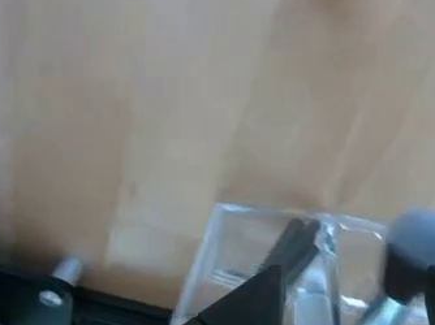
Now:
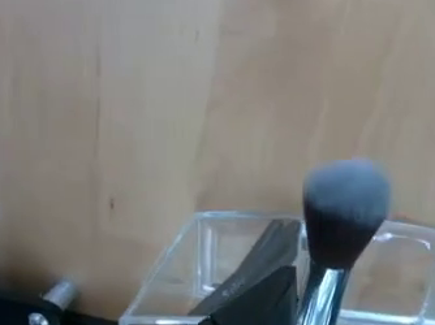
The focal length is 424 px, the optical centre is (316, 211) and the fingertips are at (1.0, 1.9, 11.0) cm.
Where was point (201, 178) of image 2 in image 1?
[224, 173]
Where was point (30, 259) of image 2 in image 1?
[36, 234]
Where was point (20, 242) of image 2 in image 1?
[26, 218]
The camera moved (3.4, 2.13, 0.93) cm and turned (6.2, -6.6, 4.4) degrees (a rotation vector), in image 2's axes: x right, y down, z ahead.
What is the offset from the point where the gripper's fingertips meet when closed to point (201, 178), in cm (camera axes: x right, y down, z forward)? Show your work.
Match in image 1: (224, 173)
Lens distortion: small
With the camera's turn undone = (224, 173) rotated by (-6.2, 6.6, -4.4) degrees = (273, 224)
Parallax in x = 273 - 201 = 72 px
Pixels from centre = 273 - 316 = -43 px
Depth = (focal length * move right - pixels from centre * move ahead) / parallax = (424 * 3.4 - (-43) * 0.93) / 72 = (1441.6 - (-39.99)) / 72 = 1481.59 / 72 = 20.6 cm
Right of the camera = (x - centre x) * depth / focal length = (201 - 316) * 20.6 / 424 = -5.6 cm
Down from the camera = (y - centre y) * depth / focal length = (178 - 211) * 20.6 / 424 = -1.6 cm
Offset = (right, down, depth) - fingertips = (-5.6, -1.6, 20.6) - (1.0, 1.9, 11.0) = (-6.6, -3.5, 9.6) cm
Is that point where the fingertips would close? no
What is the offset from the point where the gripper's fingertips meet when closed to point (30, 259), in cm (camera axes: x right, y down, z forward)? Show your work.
Match in image 1: (36, 234)
Lens distortion: small
With the camera's turn undone = (36, 234) rotated by (-6.2, 6.6, -4.4) degrees = (102, 296)
Parallax in x = 102 - 30 = 72 px
Pixels from centre = 102 - 316 = -214 px
Depth = (focal length * move right - pixels from centre * move ahead) / parallax = (424 * 3.4 - (-214) * 0.93) / 72 = (1441.6 - (-199.02)) / 72 = 1640.62 / 72 = 22.8 cm
Right of the camera: about -15.6 cm
Down from the camera: about 2.6 cm
Offset = (right, down, depth) - fingertips = (-15.6, 2.6, 22.8) - (1.0, 1.9, 11.0) = (-16.6, 0.7, 11.8) cm
Is that point where the fingertips would close? no
